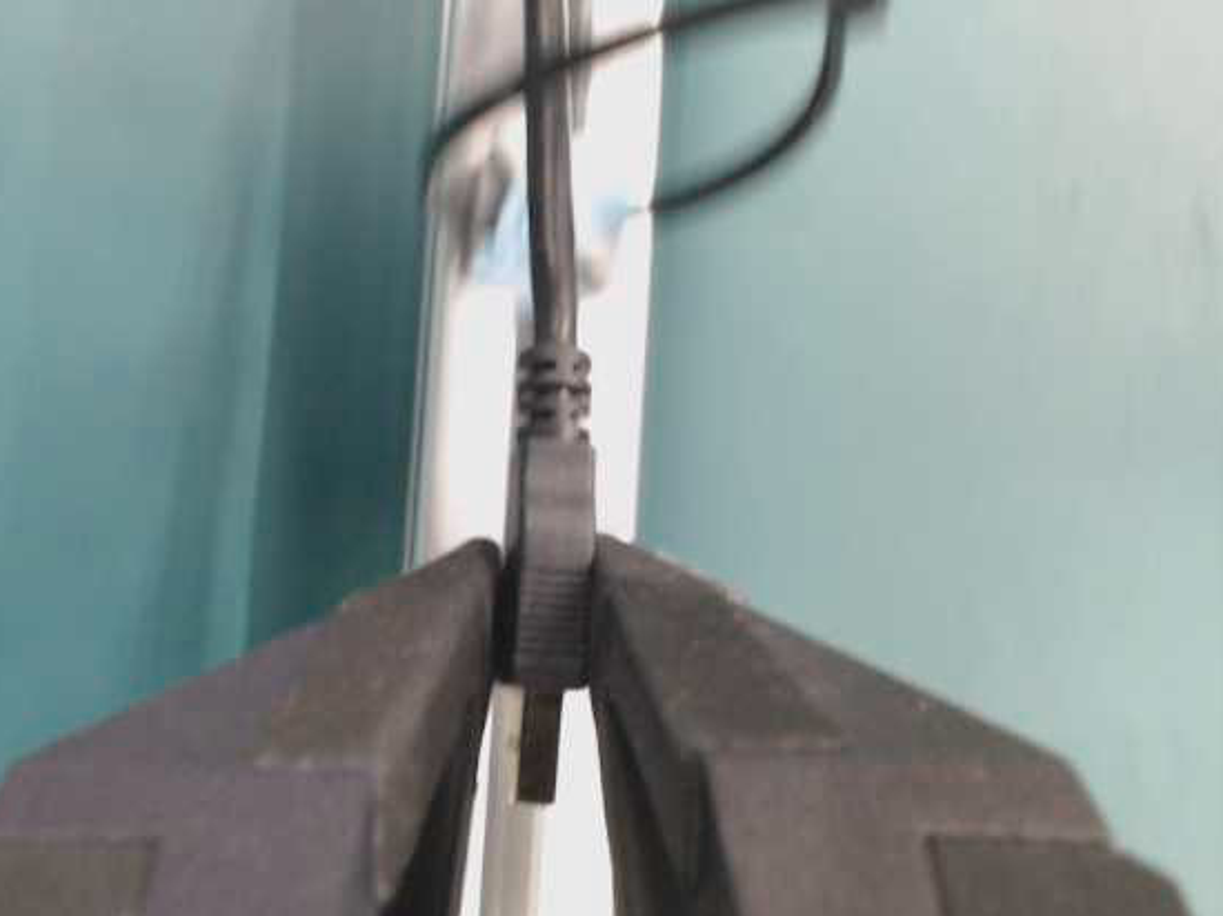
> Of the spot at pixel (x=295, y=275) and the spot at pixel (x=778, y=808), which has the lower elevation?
spot at pixel (x=295, y=275)
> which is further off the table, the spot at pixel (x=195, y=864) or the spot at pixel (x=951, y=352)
spot at pixel (x=195, y=864)
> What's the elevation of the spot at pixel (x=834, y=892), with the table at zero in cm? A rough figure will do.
16
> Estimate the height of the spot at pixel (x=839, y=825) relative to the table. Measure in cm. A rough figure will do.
15
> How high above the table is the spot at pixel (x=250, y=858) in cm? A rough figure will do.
15
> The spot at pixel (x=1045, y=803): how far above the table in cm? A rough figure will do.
15
